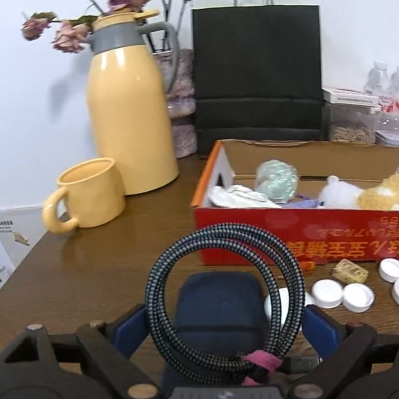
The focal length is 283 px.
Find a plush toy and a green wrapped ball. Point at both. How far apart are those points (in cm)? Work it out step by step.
Plush toy: at (377, 196), depth: about 26.3 cm
Green wrapped ball: at (274, 180), depth: about 37.3 cm
Gap in the image plane: about 9.9 cm
Depth gap = 37.3 - 26.3 = 11.0 cm
Distance = sqrt(gap in the image plane^2 + depth gap^2) = sqrt(9.9^2 + 11.0^2) = 14.8 cm
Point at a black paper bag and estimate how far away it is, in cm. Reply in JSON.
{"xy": [255, 77], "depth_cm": 47.9}
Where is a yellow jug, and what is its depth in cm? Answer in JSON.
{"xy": [131, 112], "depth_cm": 38.4}
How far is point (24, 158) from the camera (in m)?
0.728
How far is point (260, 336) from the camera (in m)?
0.190
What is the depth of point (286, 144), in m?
0.429
